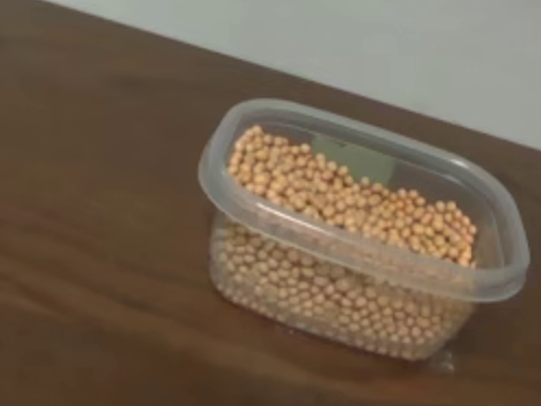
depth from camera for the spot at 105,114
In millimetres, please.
471 mm
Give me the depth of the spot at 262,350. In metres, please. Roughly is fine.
0.34 m
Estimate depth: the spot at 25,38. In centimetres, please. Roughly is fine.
53 cm
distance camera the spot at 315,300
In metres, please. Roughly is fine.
0.34 m
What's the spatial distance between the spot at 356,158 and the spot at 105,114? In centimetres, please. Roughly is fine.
18 cm
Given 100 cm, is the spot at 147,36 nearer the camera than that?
yes
